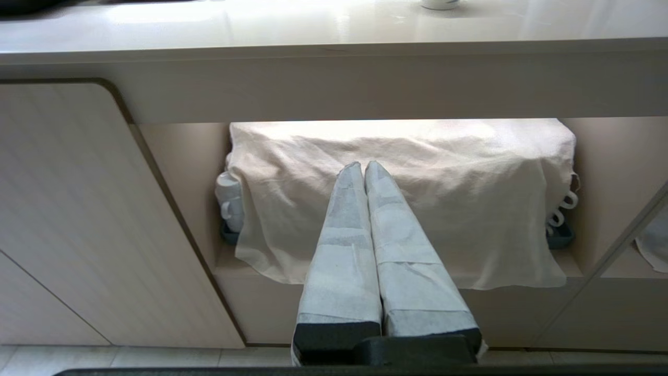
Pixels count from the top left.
Checking: how far is the cloth @ (x=469, y=183) from my camera right now? 0.688 meters
Which would the camera see as farther away: the surface at (x=180, y=181) or the surface at (x=169, y=275)? the surface at (x=169, y=275)
camera to the surface at (x=263, y=244) distance pls 0.762 meters
What's the depth of the surface at (x=437, y=148) in this frame? 0.735 meters
What's the depth to the surface at (x=526, y=282)? 0.723 meters
Is the gap between the camera and the surface at (x=61, y=270) smaller than 0.5 meters? Yes or no? no
